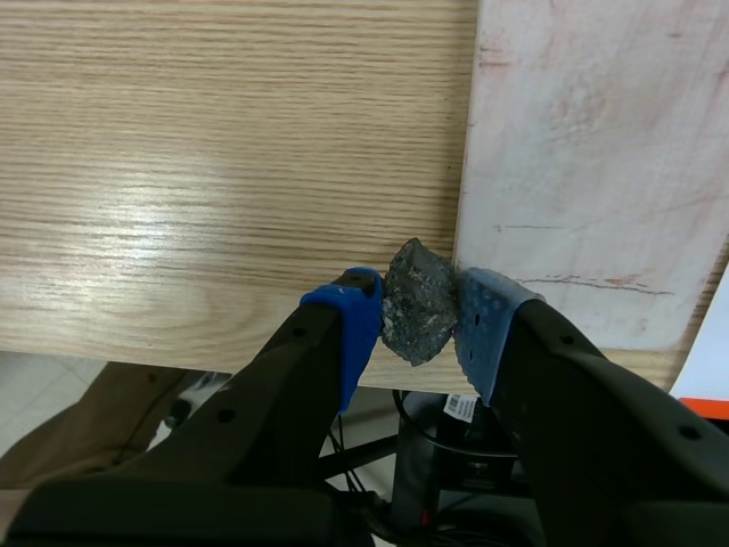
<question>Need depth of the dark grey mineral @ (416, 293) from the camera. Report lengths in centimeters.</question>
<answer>12.9</answer>
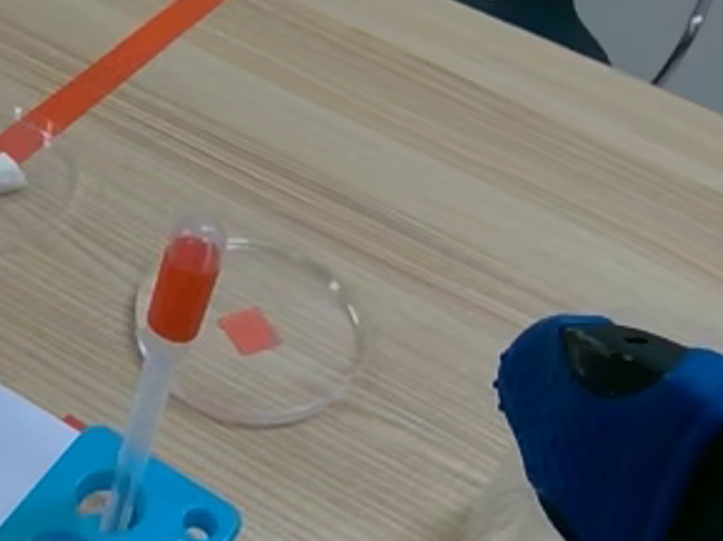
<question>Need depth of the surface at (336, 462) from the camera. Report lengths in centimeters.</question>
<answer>35.4</answer>
